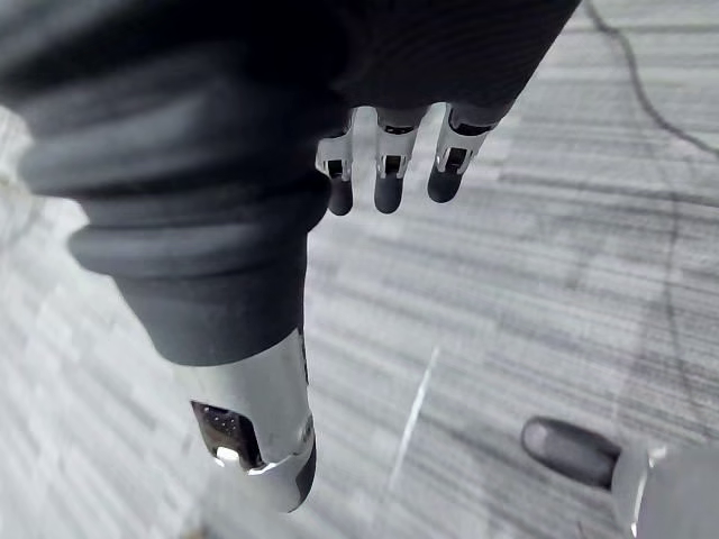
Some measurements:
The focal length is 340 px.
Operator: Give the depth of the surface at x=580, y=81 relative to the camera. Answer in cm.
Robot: 59.0 centimeters.
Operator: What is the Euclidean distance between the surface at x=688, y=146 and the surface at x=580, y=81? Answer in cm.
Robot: 20.2 centimeters.
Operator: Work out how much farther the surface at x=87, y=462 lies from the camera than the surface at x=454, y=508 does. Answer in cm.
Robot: 44.1 centimeters.
